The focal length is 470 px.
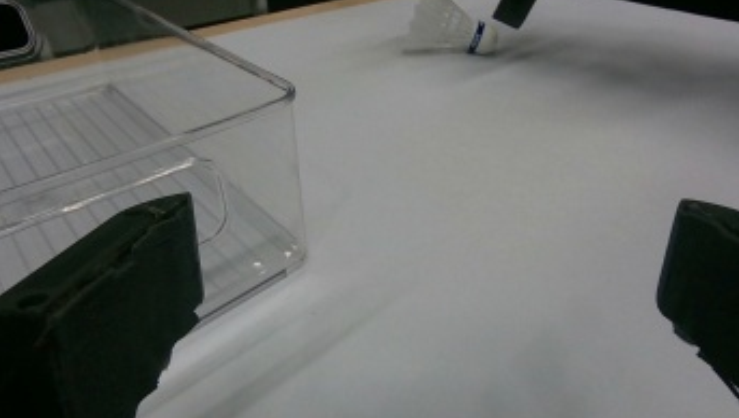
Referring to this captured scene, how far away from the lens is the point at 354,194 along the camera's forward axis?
246mm

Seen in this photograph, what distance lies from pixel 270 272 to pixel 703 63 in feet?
1.378

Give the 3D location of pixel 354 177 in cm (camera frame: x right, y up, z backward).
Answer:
(-0.8, 1.7, -25.8)

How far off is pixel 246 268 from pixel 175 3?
1.849m

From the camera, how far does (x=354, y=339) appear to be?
0.175 metres

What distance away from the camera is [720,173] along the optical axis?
26.1 cm

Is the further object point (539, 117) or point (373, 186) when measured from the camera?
point (539, 117)

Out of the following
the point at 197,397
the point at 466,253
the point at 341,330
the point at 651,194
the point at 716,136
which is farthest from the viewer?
the point at 716,136

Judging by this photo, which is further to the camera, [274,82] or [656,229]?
[656,229]

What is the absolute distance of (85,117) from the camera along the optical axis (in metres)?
0.314

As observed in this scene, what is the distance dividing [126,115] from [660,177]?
13.20 inches

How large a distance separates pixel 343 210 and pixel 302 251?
44 mm

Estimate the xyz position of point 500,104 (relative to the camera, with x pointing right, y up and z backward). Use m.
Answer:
(0.095, 0.075, -0.332)

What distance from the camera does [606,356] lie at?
167 mm

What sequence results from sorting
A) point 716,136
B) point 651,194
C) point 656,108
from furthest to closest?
point 656,108, point 716,136, point 651,194

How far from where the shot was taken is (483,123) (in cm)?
30.8

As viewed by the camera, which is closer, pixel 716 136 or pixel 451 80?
pixel 716 136

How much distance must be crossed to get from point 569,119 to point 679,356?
18.8 centimetres

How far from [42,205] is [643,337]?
20.0cm

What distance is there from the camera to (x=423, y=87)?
0.354 metres

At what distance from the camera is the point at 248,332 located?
0.178 m

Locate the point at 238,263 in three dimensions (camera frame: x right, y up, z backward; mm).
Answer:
(-49, -20, -177)

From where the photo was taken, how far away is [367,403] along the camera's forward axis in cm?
15.5
